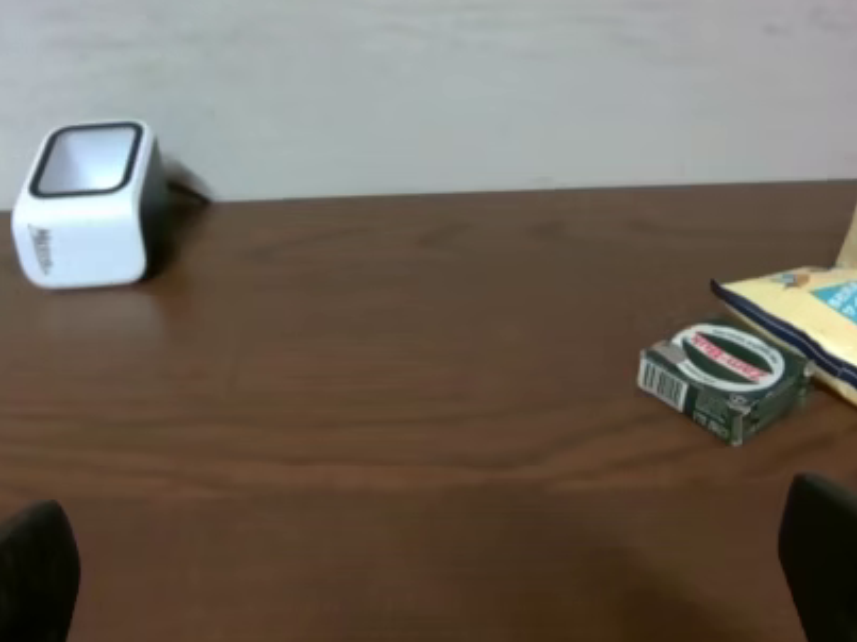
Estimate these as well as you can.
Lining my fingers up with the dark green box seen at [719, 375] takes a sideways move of 15 centimetres right.
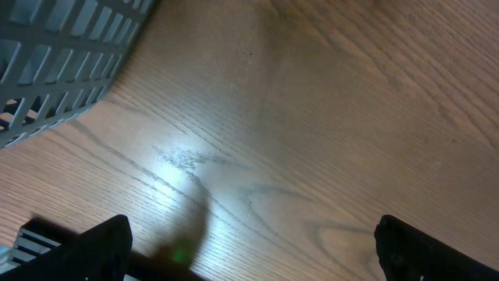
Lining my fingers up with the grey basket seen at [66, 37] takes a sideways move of 12 centimetres left.
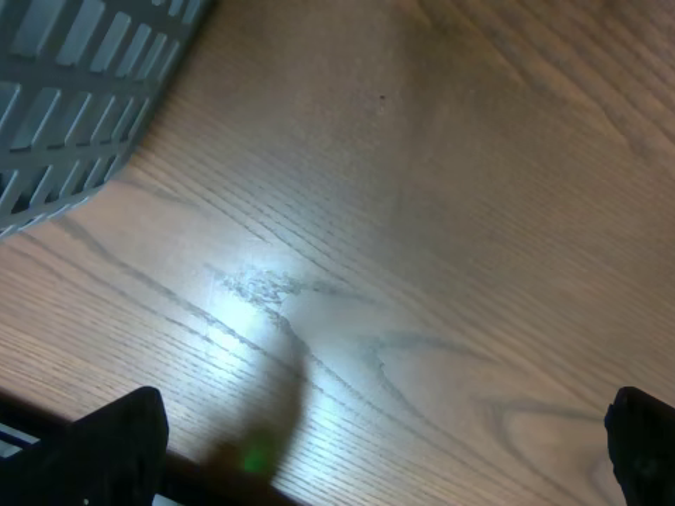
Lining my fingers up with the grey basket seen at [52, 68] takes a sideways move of 12 centimetres left.
